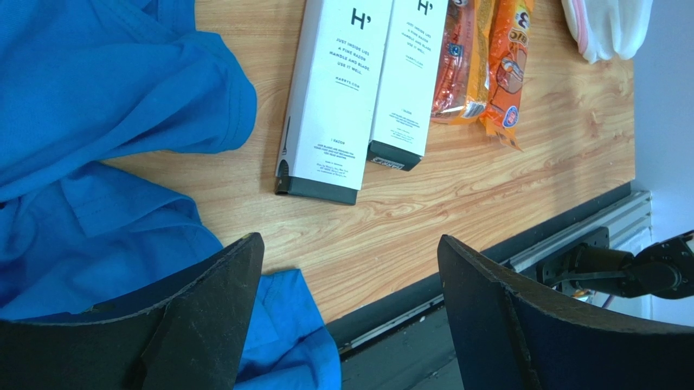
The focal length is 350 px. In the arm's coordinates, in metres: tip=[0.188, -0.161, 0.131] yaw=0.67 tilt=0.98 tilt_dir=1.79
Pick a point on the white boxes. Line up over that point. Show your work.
White boxes: pixel (358, 89)
Spot straight below the gripper: (256, 219)
Offset right in the picture ≈ 0.062 m
Offset up in the picture ≈ 0.094 m
Picture right, in the arm's axes = (cos(yaw), sin(yaw)) = (cos(0.67), sin(0.67)) = (0.784, 0.621)
Picture up, in the arm's axes = (-sin(yaw), cos(yaw)) = (-0.621, 0.784)
Move = offset right × picture right + offset up × picture up = 0.062 × (0.784, 0.621) + 0.094 × (-0.621, 0.784) = (-0.010, 0.112) m
Target = tip + move = (0.188, -0.161) + (-0.010, 0.112) = (0.178, -0.049) m
Length of the move = √((-0.010)² + 0.112²) = 0.112 m
Lined up already (within 0.02 m)? 0.112 ≥ 0.02, so no
